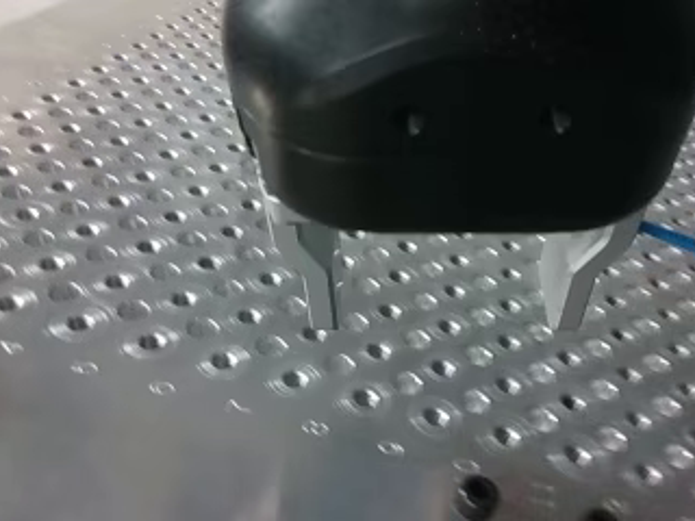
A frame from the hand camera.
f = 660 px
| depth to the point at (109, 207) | 9.2 inches |
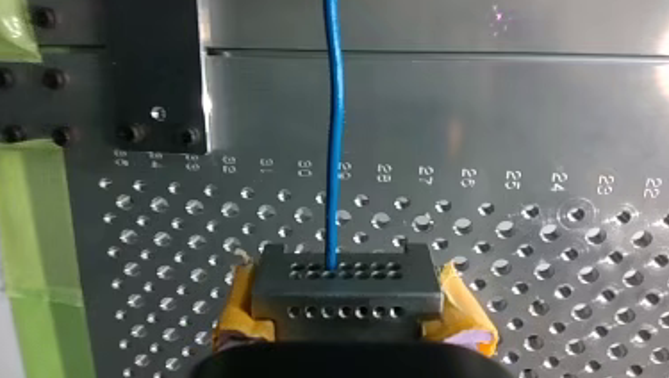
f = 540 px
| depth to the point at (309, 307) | 4.5 inches |
